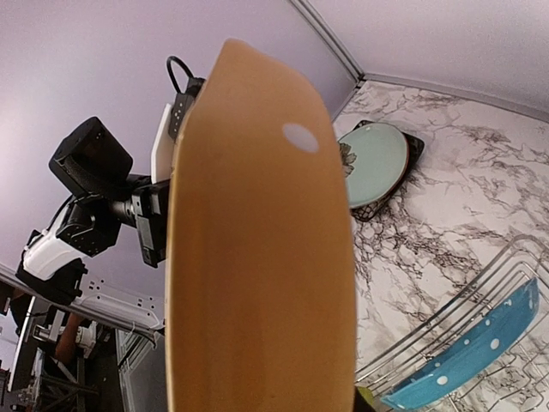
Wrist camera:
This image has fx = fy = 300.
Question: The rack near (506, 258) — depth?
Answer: Around 31.5cm.

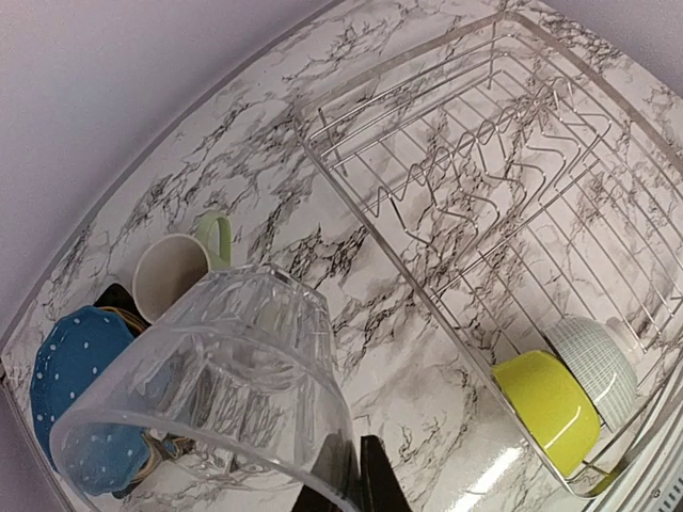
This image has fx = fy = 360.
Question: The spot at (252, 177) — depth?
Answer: Around 41.4cm.

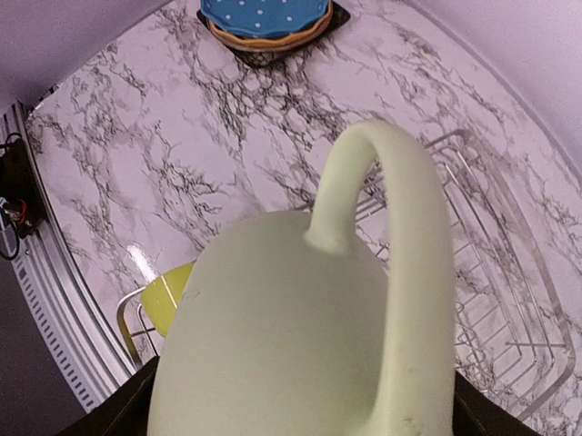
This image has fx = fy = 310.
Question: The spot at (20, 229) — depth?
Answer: Around 38.5cm.

